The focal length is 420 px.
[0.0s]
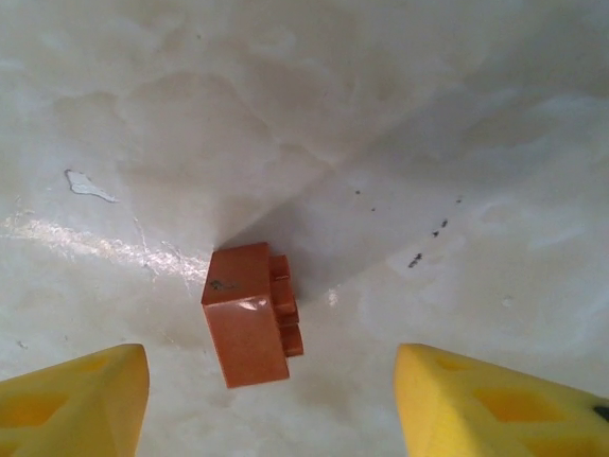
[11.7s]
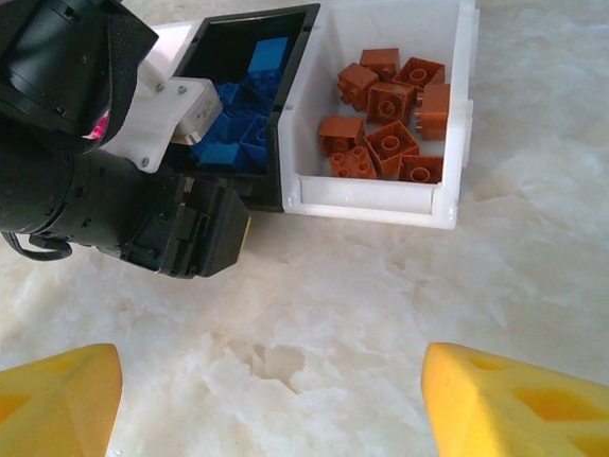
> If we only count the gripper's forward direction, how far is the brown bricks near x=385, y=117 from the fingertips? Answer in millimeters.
269 mm
